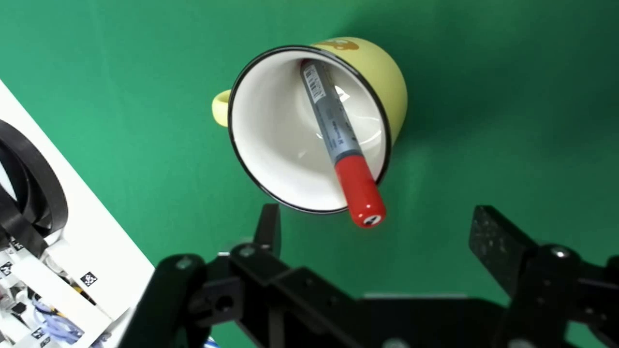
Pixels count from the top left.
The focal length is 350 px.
[request] Relative to the red cap at pixel <366, 207>, tell me if the cup at pixel <263, 110> is right or left in the image.
[reply] Left
[request] Does the red cap at pixel <366, 207> come in narrower than 2 inches? Write 1 for yes and 0 for no.
[reply] 1
[request] On the screen, to get to the cup at pixel <263, 110>, which vertical direction does the red cap at pixel <366, 207> need to take?
[reply] Up
